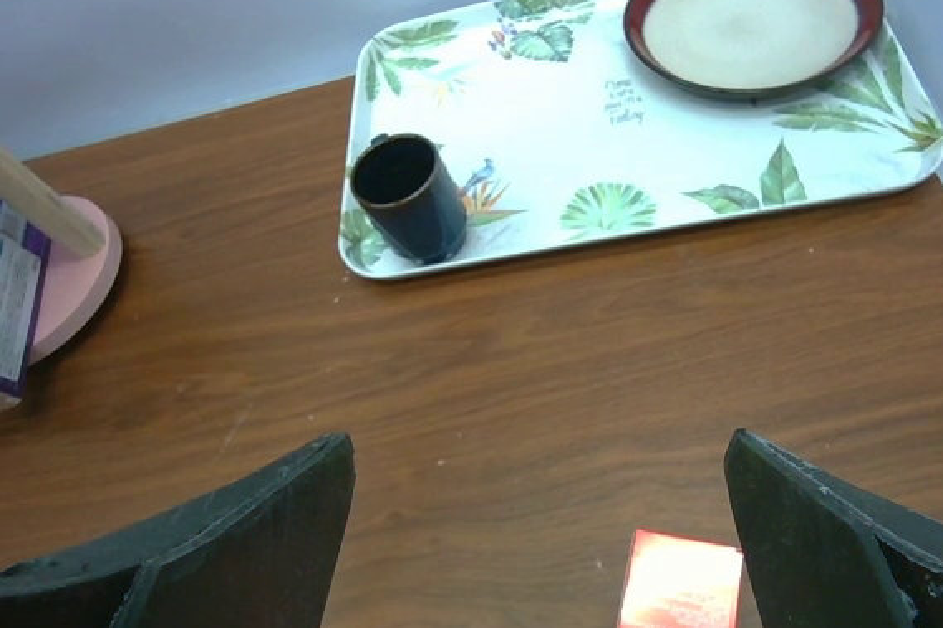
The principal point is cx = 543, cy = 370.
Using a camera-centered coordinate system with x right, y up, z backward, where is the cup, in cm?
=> (-8.3, 9.3, -45.5)
